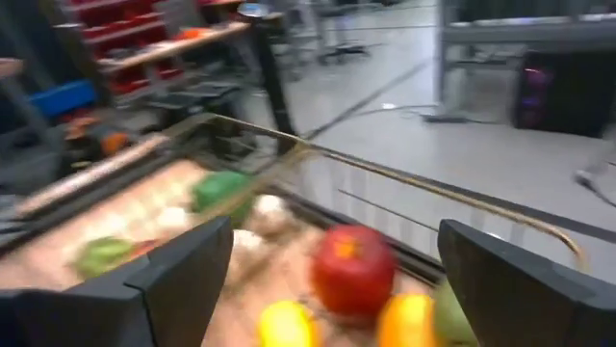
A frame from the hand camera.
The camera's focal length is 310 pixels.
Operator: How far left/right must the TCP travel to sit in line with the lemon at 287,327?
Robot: Left 28mm
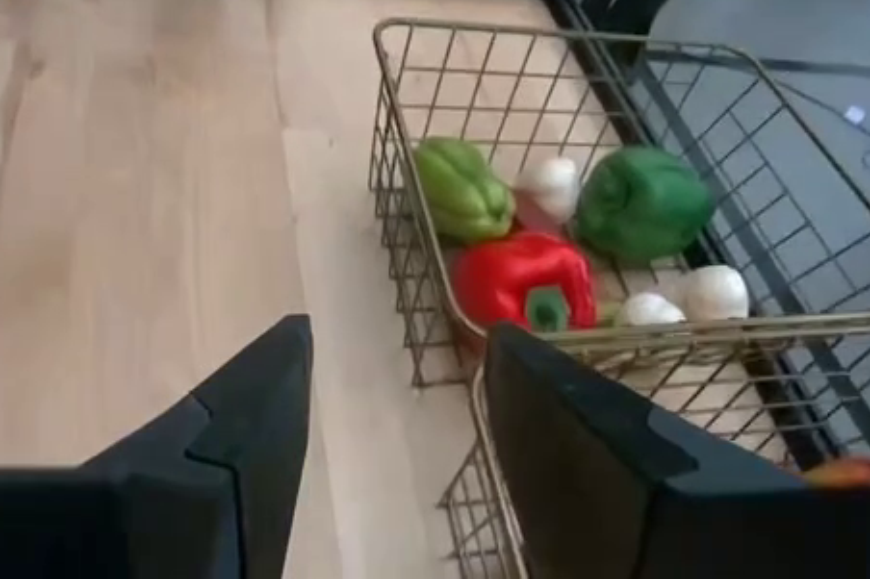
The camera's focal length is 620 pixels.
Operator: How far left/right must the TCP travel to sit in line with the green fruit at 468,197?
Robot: Right 61mm
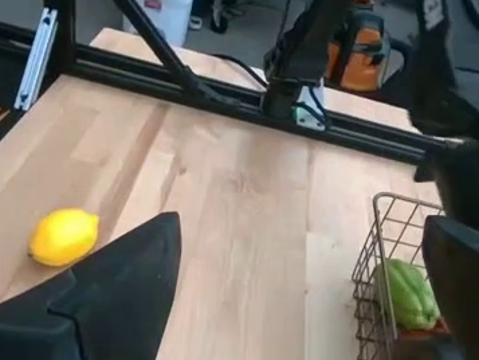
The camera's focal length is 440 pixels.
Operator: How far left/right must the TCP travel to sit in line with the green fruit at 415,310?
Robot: Right 142mm
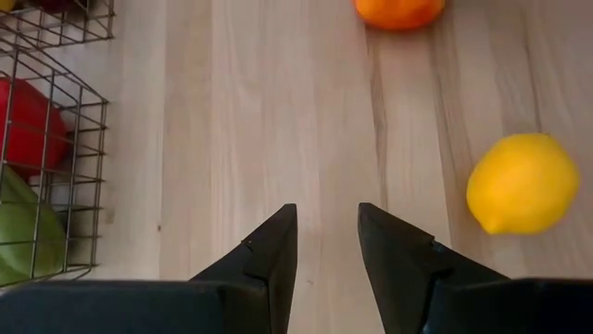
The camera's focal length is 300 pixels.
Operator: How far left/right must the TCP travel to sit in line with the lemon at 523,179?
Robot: Right 121mm
